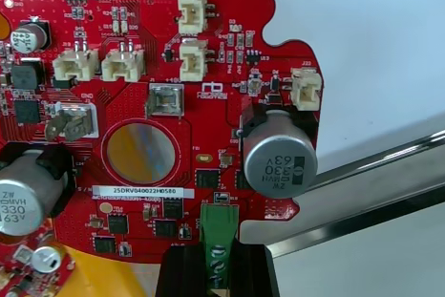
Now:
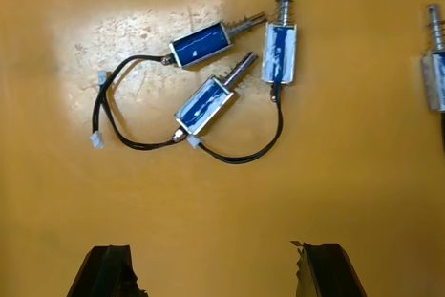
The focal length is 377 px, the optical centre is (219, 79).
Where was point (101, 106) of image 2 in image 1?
out of view
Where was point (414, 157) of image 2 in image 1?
out of view
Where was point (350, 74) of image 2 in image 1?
out of view
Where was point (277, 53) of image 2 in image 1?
out of view
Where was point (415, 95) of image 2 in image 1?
out of view
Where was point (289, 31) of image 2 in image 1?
out of view
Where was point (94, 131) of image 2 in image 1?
out of view
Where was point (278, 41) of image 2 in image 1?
out of view
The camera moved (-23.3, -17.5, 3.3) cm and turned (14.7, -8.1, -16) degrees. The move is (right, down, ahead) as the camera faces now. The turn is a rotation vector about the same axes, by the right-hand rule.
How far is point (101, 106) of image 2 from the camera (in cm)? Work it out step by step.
In image 1: out of view, so can't triangulate
Estimated depth ≈ 21.3 cm
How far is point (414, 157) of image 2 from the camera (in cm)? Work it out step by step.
In image 1: out of view, so can't triangulate
Estimated depth ≈ 18.8 cm
